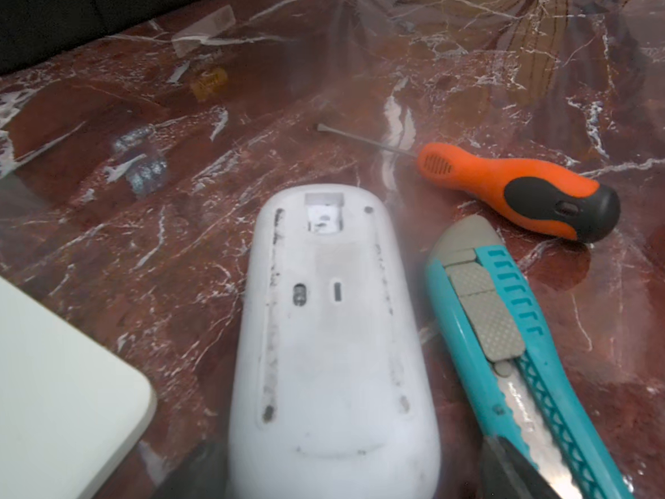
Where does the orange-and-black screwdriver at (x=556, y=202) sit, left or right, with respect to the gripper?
Right.
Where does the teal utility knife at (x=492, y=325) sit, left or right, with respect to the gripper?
Right.
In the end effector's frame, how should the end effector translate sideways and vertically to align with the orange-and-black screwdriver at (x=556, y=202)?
Right 8.0 cm and up 3.2 cm.
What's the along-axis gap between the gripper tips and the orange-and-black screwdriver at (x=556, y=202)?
7.5 cm.
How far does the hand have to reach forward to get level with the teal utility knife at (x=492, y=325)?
3.2 cm.
